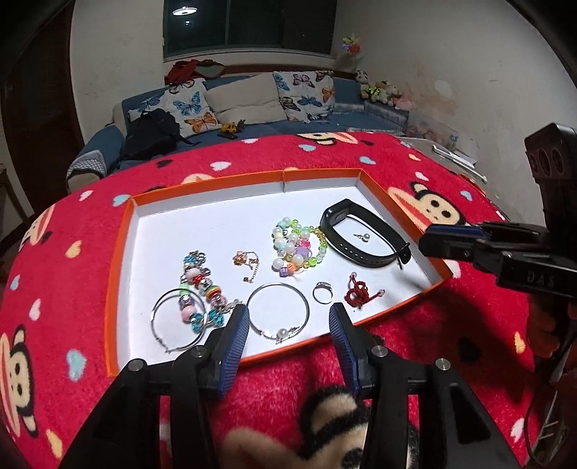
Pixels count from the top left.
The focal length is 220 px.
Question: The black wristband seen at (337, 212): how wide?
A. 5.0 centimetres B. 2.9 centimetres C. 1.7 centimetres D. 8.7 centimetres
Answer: D. 8.7 centimetres

